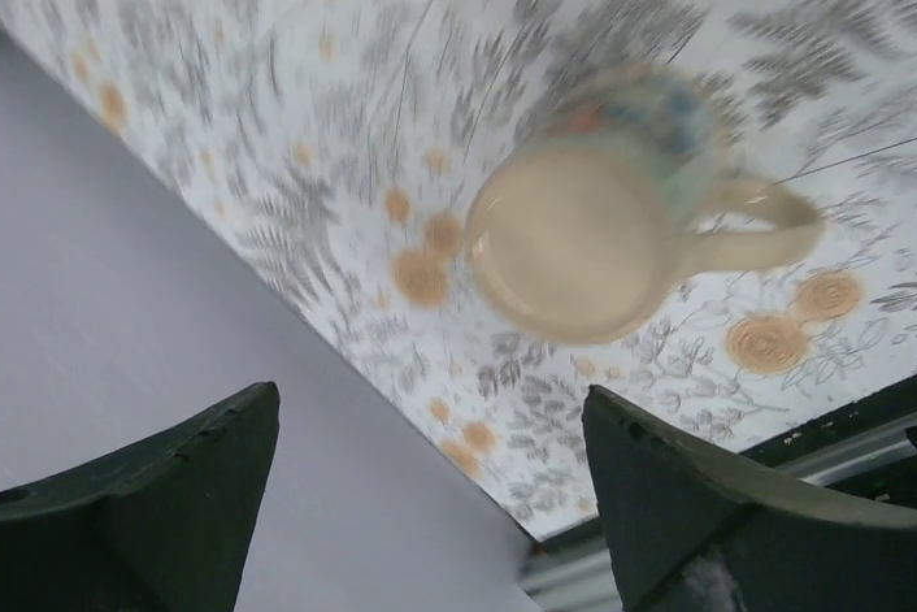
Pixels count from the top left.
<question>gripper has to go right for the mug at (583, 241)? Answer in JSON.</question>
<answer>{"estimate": true}</answer>
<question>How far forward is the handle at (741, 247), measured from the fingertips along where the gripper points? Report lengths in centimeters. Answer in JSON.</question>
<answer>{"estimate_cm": 14}</answer>
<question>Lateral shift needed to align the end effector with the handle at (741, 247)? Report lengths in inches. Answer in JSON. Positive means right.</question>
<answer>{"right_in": 6}</answer>
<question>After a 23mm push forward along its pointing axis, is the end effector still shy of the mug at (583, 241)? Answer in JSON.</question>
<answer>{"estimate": true}</answer>
